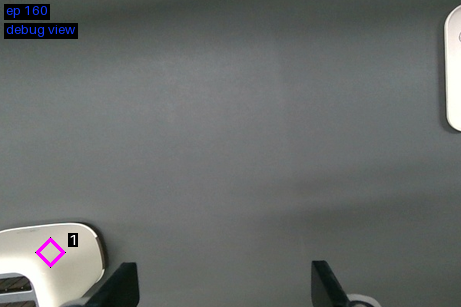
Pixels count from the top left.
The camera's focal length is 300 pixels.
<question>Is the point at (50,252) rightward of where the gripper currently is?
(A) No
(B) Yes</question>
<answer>A</answer>
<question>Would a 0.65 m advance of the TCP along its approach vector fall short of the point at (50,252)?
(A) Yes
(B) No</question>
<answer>B</answer>
